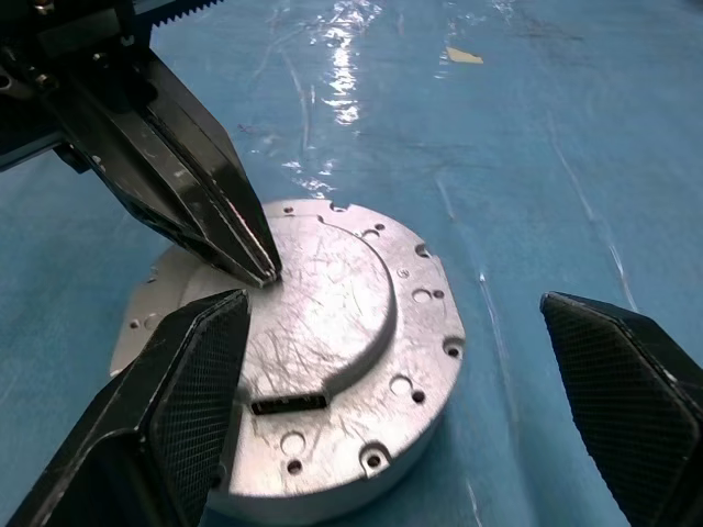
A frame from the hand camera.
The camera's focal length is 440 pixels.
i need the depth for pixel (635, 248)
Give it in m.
0.195 m from the camera.
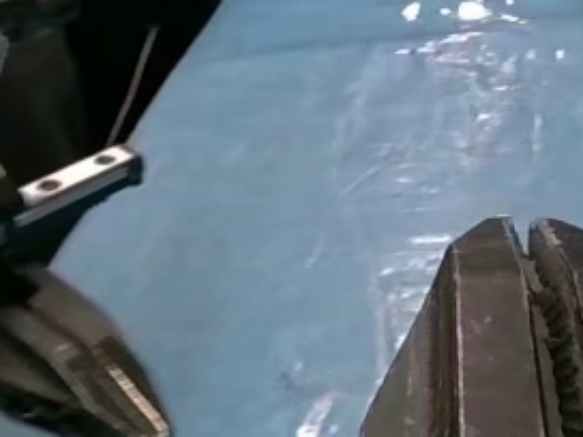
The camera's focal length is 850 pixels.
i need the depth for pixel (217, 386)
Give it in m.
0.332 m from the camera.
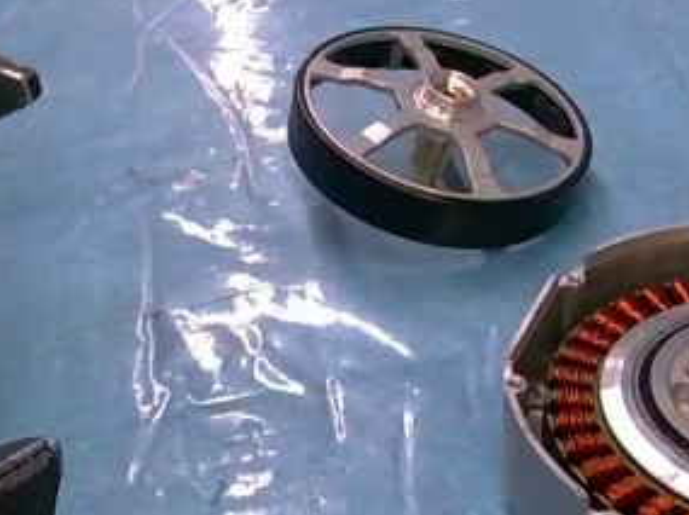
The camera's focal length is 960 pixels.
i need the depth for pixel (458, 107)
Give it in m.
0.267 m from the camera.
